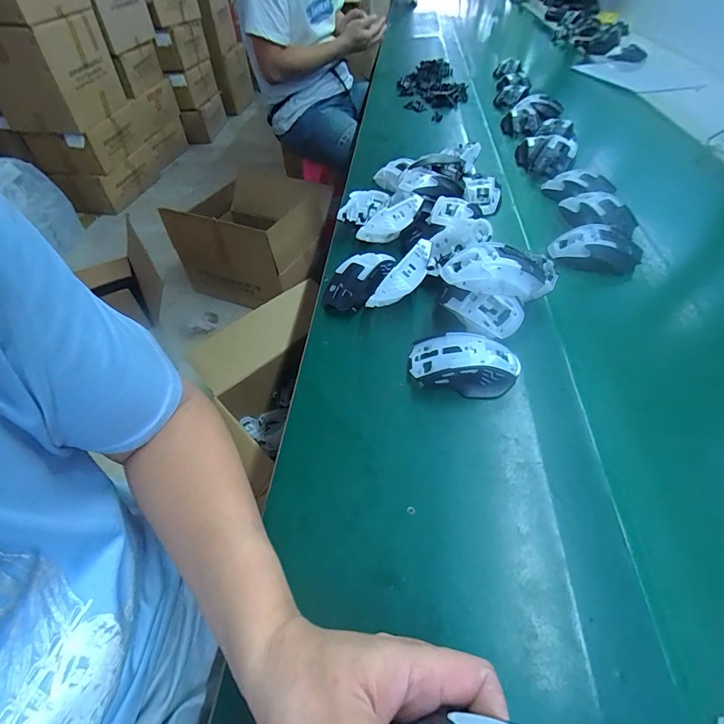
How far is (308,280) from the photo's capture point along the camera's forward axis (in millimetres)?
1260

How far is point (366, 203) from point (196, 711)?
26.63 inches

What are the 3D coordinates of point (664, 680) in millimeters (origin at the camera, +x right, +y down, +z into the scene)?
(197, 207, 253)

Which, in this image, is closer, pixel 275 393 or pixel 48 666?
pixel 48 666

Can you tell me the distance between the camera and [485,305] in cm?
44.0

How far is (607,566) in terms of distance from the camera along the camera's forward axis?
0.298 meters

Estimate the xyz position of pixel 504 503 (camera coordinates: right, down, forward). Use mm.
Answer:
(123, 122, 335)

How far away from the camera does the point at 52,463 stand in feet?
0.890

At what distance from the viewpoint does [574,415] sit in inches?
15.14

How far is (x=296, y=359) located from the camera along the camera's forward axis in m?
1.185

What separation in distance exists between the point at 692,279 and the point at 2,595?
119.2 cm

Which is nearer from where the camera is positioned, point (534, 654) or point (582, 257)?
point (534, 654)

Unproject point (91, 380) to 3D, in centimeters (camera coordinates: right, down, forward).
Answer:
(-17.7, 1.2, 25.5)

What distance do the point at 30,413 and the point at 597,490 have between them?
0.416m

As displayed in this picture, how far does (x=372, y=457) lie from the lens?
37.5 centimetres

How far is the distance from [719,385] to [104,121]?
291.3 cm

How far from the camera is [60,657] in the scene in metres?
0.263

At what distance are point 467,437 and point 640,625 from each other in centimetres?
17.9

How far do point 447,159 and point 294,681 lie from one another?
72.3 cm

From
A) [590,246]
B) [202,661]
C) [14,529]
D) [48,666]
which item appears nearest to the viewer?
[14,529]

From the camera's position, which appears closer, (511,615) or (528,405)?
(511,615)

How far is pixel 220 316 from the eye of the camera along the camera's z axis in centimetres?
154.4

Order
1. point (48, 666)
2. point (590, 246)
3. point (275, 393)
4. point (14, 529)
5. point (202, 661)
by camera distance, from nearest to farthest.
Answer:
point (14, 529), point (48, 666), point (202, 661), point (590, 246), point (275, 393)
